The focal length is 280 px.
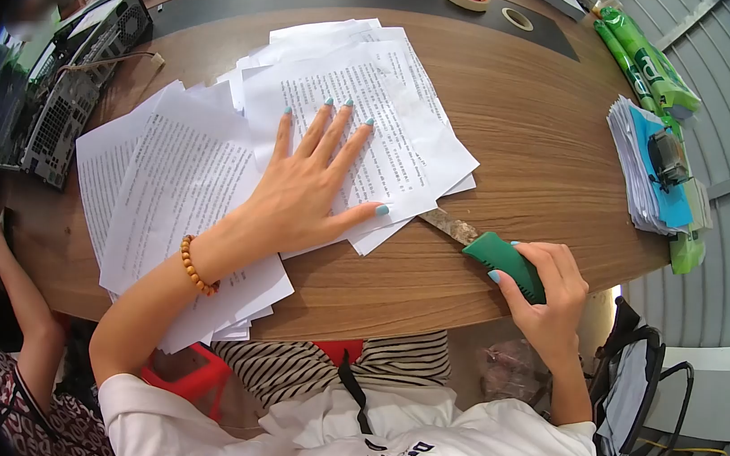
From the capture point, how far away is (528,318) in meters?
0.208

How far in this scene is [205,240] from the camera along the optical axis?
187 mm

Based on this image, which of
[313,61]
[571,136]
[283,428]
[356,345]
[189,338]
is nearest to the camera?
[189,338]

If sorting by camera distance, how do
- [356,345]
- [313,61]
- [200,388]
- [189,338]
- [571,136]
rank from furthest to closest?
[200,388] → [356,345] → [571,136] → [313,61] → [189,338]

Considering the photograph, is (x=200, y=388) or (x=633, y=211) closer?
(x=633, y=211)

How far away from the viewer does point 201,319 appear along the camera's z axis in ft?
0.667

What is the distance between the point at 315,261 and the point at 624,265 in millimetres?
429

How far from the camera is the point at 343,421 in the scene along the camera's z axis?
0.329 m

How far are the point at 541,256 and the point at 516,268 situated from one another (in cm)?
2.9

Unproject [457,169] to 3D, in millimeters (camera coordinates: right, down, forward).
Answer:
(91, -58, 258)

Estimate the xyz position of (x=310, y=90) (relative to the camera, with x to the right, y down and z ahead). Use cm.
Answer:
(-5.9, -14.5, 26.6)

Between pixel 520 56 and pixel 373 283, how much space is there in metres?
0.402

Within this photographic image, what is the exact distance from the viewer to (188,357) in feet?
2.701

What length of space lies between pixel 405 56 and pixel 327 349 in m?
0.511

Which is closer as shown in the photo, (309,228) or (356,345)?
(309,228)

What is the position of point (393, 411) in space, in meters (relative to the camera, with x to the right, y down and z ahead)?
(0.040, 0.272, 0.345)

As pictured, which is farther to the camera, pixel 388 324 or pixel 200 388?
pixel 200 388

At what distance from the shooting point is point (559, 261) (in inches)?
7.76

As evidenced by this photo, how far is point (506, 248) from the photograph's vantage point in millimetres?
229

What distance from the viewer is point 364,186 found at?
255 mm

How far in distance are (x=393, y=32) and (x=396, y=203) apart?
23.6 centimetres

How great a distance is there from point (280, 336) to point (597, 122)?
1.833ft

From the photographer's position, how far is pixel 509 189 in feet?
0.893
